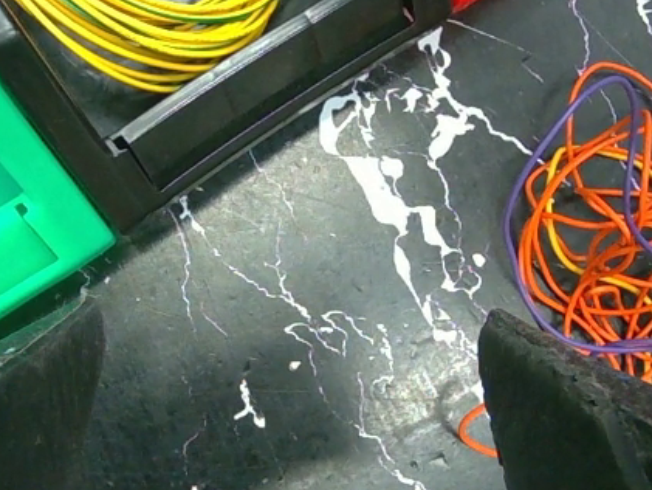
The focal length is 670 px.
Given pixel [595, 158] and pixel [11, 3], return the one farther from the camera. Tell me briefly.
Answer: Farther: pixel [595, 158]
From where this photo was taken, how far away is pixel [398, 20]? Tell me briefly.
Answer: 198 millimetres or so.
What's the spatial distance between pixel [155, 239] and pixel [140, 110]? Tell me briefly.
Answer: They're about 41 millimetres apart.
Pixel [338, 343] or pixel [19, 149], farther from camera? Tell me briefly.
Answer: The more distant is pixel [338, 343].
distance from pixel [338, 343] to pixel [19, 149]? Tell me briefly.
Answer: roughly 116 millimetres
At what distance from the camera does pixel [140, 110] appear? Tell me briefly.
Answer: Depth: 210 millimetres.
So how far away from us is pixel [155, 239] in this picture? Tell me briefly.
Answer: Approximately 214 millimetres.
